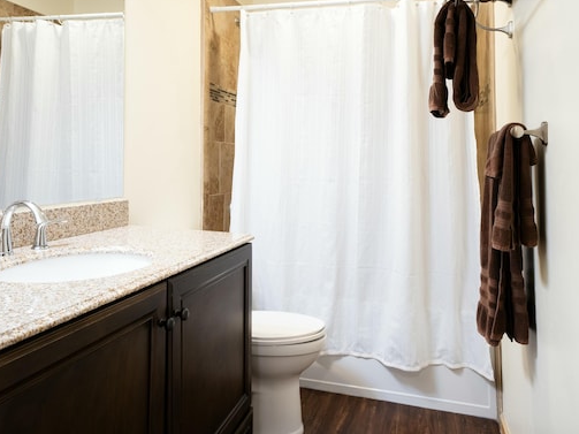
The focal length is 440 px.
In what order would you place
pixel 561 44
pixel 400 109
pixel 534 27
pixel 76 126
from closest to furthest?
pixel 561 44
pixel 534 27
pixel 76 126
pixel 400 109

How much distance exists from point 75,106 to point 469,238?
1819mm

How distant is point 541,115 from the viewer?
3.90 ft

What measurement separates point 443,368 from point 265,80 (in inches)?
69.6

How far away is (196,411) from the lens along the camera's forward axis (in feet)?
4.33

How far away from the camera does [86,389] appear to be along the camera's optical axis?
0.89m

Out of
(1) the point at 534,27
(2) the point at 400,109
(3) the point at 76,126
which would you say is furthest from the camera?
(2) the point at 400,109

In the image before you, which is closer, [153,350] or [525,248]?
[153,350]

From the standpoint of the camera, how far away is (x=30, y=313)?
2.59ft

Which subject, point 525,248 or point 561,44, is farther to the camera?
point 525,248

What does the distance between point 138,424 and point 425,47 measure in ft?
6.63

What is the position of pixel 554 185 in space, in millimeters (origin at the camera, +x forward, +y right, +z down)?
(1089, 658, -77)

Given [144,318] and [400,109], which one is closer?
[144,318]

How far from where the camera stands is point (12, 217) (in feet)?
4.32

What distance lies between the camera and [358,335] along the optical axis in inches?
91.3

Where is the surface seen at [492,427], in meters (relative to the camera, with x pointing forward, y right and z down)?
(2.05, 0.95, 0.99)

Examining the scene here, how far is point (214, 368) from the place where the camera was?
1.44 m

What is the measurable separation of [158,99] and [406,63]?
120cm

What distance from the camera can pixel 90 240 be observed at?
5.08 ft

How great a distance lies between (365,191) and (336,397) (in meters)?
1.10

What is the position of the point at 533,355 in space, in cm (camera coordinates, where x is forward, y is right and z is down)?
(133, 74, 42)

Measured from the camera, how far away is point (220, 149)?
8.58 ft

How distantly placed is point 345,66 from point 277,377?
155cm
